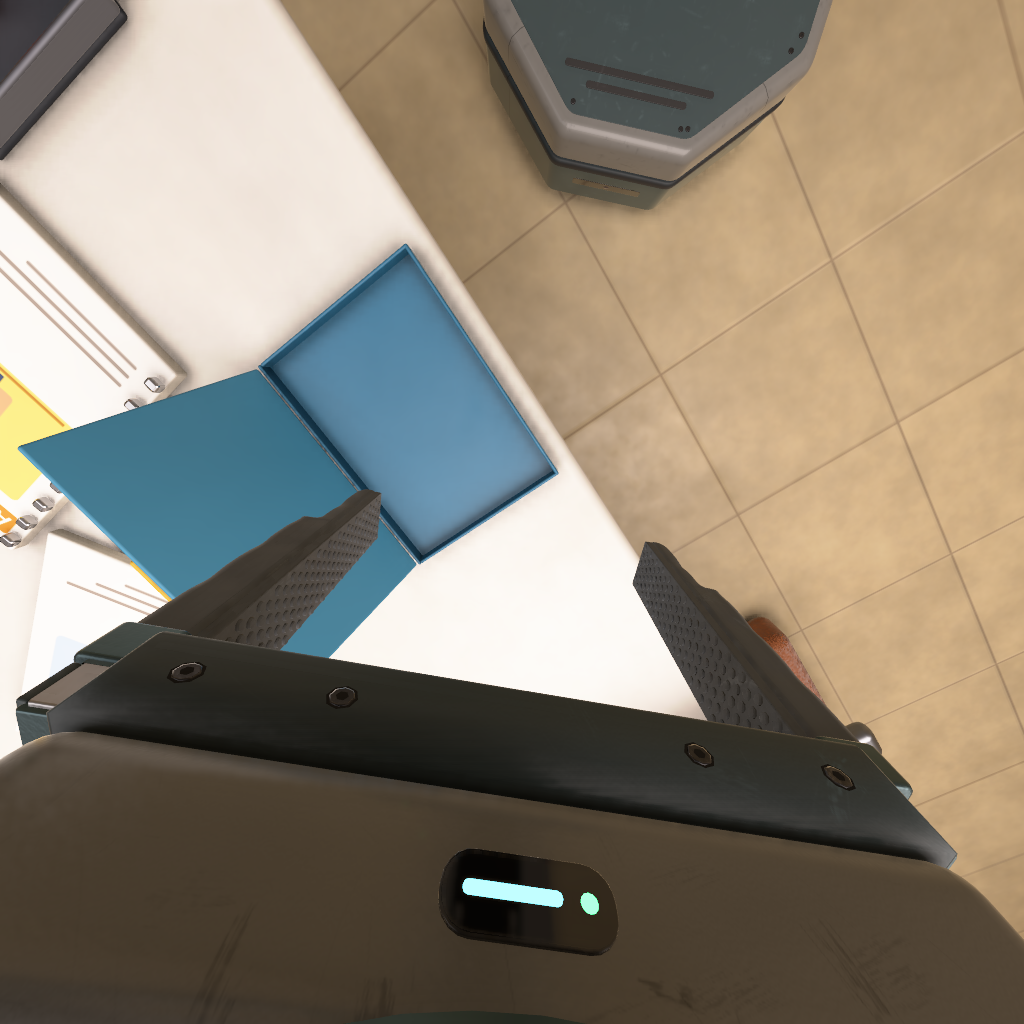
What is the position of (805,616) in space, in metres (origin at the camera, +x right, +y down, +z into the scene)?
(0.886, 0.315, 1.275)

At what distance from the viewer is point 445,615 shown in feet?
1.46

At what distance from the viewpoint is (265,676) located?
68mm

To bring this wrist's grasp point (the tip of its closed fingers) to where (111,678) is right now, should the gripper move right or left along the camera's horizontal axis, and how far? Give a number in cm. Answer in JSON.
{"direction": "left", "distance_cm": 5.8}

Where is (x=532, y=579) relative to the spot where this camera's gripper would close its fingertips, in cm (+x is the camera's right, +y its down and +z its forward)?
(2.1, 5.5, 22.3)

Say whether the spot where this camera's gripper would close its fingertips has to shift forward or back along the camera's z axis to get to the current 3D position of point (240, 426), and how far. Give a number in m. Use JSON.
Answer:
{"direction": "forward", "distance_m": 0.119}

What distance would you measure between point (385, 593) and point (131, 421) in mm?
213

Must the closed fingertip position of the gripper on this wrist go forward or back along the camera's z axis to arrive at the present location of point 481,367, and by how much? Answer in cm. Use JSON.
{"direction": "forward", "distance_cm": 15.7}

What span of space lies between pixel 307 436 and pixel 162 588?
15.7 cm

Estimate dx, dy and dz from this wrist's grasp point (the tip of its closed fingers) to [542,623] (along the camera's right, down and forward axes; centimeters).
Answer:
(3.3, 10.4, 23.8)

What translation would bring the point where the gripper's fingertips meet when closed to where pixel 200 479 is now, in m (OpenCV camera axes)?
(-0.218, -0.036, 0.089)

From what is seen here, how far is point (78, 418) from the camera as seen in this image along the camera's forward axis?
37.0 cm

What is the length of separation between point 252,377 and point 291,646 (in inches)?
8.58

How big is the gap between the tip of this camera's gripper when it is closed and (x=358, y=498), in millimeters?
73

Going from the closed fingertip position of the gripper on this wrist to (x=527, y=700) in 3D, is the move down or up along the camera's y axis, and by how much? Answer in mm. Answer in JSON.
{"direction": "down", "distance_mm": 19}

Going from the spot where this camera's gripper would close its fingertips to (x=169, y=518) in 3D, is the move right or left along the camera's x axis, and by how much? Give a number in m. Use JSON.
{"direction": "left", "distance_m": 0.224}

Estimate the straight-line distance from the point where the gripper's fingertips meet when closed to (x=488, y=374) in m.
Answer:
0.21

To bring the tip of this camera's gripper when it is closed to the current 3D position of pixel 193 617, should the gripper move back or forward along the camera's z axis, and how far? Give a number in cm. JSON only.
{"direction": "back", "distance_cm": 11.5}

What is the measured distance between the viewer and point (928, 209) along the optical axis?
95.7 centimetres

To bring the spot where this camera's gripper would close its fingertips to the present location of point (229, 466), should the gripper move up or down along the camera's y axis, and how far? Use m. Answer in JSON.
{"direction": "up", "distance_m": 0.047}
